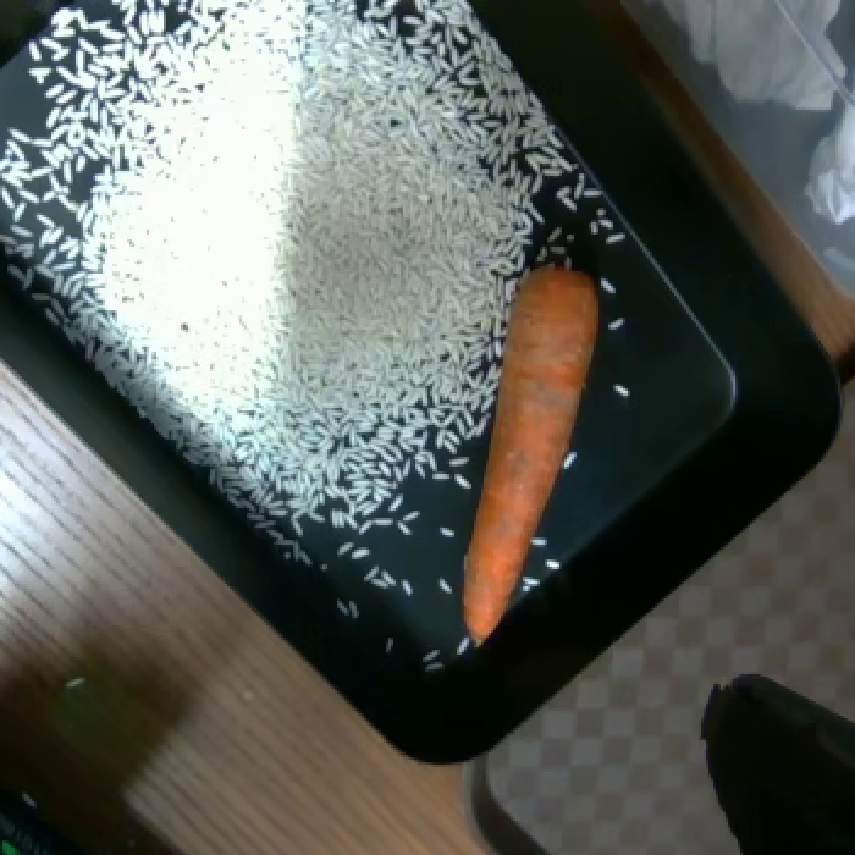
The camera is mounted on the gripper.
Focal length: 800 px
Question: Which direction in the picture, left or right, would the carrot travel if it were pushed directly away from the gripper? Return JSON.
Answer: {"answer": "right"}

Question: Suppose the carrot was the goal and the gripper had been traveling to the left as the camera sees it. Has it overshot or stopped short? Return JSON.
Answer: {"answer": "overshot"}

